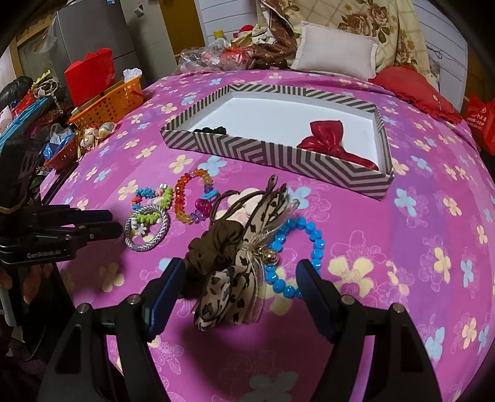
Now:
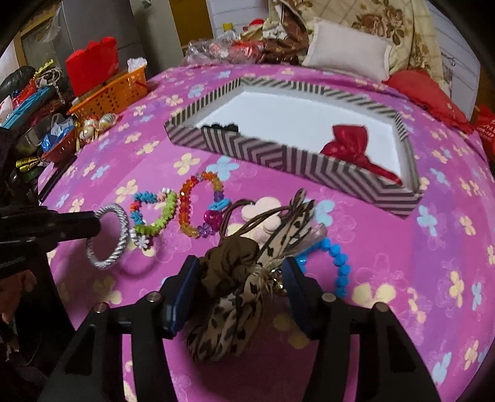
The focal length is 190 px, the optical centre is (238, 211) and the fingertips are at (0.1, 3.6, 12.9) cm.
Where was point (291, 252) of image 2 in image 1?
[270, 226]
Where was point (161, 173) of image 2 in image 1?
[158, 173]
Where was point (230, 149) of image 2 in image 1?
[218, 149]
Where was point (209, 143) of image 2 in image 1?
[200, 144]
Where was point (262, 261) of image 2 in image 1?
[248, 237]
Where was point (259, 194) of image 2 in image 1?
[244, 186]
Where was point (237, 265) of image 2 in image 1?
[227, 244]
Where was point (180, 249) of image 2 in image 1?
[176, 234]
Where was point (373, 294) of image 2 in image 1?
[349, 266]
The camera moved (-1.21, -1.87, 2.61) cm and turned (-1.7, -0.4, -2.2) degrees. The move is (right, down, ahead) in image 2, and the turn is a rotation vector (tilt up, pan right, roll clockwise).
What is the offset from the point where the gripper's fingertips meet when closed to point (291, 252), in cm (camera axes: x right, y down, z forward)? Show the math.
In image 1: (270, 226)
Lens distortion: small
With the camera's turn undone = (270, 226) rotated by (1.7, 0.4, 2.2) degrees = (271, 222)
Shift in y = 222 - 252 = -30 px
Pixels from centre = 222 - 211 = 11 px
Depth = (focal length · move down - pixels from centre · move ahead) / shift = (190 · (-1.87) - 11 · 2.61) / (-30) = (-355.3 - 28.71) / (-30) = -384.01 / (-30) = 12.8 cm
Right of the camera ≈ 3.7 cm
Down from the camera ≈ 2.9 cm
Offset = (right, down, depth) - fingertips = (3.7, 2.9, 12.8) - (0.1, 3.6, 12.9) = (3.6, -0.7, -0.1) cm
Between the fingers? maybe
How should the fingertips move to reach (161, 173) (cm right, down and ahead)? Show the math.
In image 1: (158, 173)
Lens distortion: small
With the camera's turn undone = (158, 173) rotated by (1.7, 0.4, 2.2) degrees = (161, 164)
Shift in y = 164 - 173 = -9 px, too small to triangulate
Estimated depth ≈ 22.9 cm
Right of the camera ≈ -10.1 cm
Down from the camera ≈ -4.9 cm
Offset = (right, down, depth) - fingertips = (-10.1, -4.9, 22.9) - (0.1, 3.6, 12.9) = (-10.2, -8.5, 10.0) cm
Between the fingers? no
